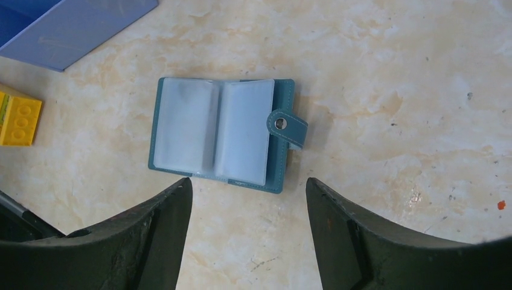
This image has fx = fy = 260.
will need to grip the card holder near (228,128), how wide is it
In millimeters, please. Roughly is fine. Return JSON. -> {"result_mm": 100}
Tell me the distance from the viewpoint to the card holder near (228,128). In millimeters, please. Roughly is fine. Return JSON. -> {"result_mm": 256}
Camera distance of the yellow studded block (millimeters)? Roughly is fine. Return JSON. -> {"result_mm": 325}
